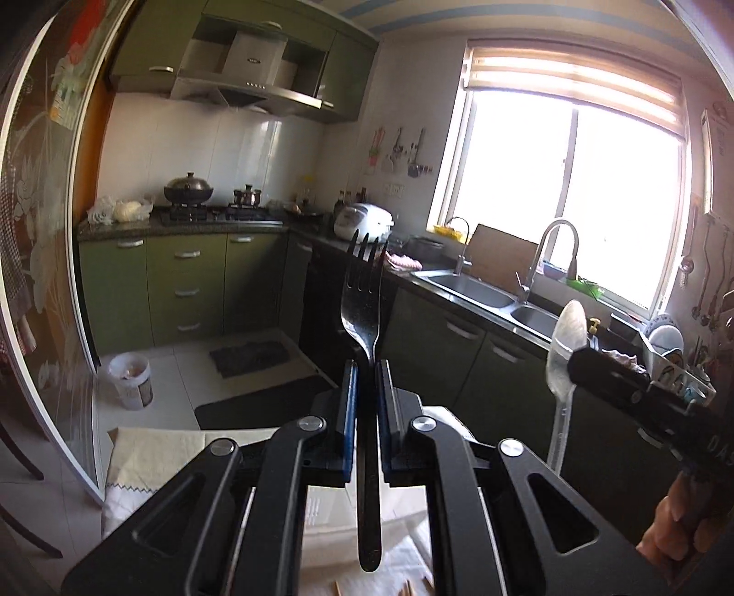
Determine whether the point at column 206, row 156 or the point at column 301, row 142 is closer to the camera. the point at column 206, row 156
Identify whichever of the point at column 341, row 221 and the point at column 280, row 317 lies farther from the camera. the point at column 280, row 317
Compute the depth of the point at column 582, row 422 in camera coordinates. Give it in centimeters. approximately 60 cm
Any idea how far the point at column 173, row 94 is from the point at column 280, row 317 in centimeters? approximately 171 cm
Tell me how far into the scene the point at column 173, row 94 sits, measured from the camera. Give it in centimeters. approximately 107 cm
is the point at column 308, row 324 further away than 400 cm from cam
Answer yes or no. no
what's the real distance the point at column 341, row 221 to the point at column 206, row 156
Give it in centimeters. approximately 110 cm
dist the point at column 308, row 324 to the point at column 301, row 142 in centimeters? approximately 147 cm
